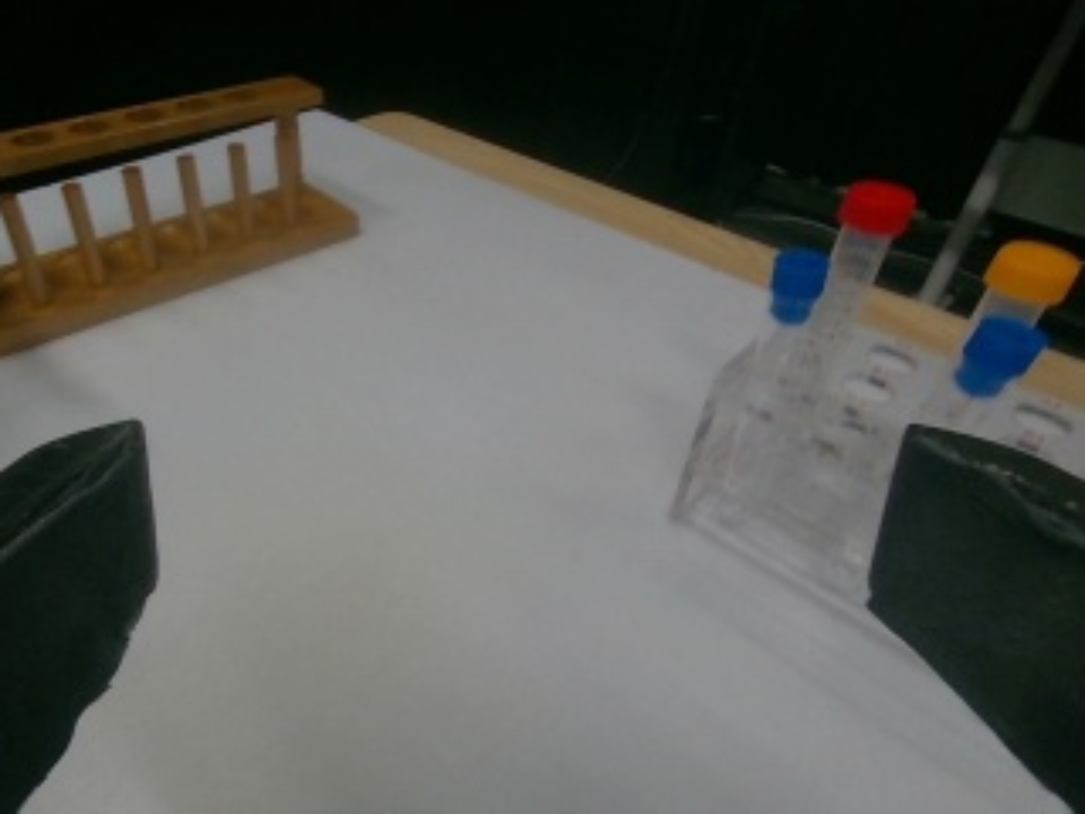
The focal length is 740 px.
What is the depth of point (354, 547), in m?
0.29
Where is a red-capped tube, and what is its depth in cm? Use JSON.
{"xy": [879, 208], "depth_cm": 24.1}
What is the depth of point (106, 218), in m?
0.50
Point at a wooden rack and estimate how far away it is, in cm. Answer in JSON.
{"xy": [140, 235], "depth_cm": 40.1}
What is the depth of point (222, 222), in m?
0.46
